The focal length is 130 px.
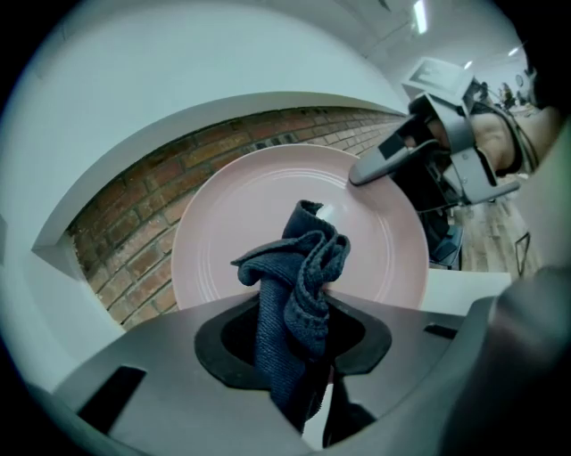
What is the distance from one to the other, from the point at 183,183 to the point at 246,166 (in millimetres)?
289

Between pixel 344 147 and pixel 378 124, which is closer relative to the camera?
pixel 344 147

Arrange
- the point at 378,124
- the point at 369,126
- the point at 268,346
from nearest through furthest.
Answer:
the point at 268,346 < the point at 369,126 < the point at 378,124

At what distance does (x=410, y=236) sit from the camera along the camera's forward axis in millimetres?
126

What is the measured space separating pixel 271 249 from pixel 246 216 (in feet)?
0.23

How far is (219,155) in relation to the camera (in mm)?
359

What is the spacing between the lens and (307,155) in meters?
0.17

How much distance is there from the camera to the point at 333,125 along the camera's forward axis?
2.070 feet

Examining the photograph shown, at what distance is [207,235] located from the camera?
14.7 cm

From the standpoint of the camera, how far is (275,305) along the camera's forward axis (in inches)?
3.44

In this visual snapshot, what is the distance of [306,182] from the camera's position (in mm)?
166

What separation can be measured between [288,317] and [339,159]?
18.2 cm

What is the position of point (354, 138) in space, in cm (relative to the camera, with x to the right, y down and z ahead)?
(42.4, -57.7, 73.0)

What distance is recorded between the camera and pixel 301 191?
6.41 inches

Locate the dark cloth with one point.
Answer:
(298,267)

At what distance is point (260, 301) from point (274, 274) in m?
0.02

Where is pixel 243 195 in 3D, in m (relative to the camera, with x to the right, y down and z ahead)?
(-0.057, -0.040, 0.161)

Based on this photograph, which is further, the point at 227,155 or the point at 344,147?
the point at 344,147
